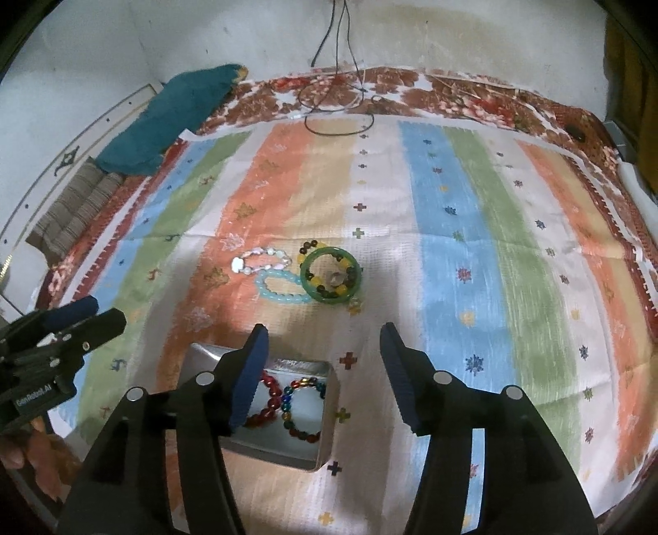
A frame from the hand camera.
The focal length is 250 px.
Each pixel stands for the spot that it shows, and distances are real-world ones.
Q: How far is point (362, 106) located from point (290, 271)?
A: 21.9 in
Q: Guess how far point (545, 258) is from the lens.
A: 10.9 in
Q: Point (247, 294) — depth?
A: 12.0 in
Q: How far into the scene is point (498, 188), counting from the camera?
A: 14.4 in
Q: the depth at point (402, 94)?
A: 23.8 in
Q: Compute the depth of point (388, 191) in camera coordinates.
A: 15.0 in
